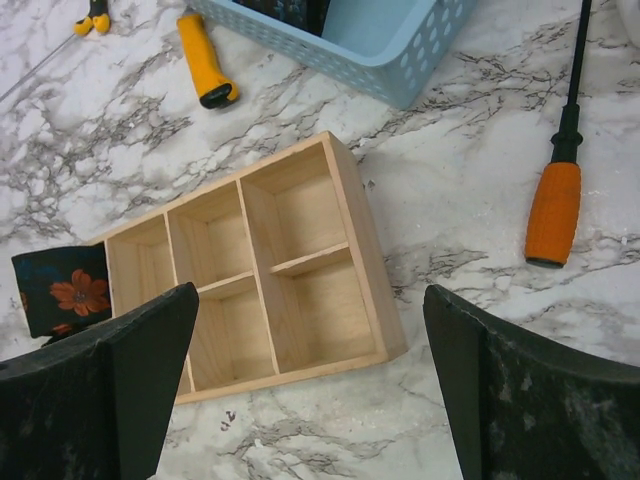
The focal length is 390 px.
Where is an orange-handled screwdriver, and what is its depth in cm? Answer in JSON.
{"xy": [554, 214], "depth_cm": 23.2}
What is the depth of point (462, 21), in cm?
28.2
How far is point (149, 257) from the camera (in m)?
0.39
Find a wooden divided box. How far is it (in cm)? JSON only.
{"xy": [274, 242], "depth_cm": 31.7}
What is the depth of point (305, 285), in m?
0.32
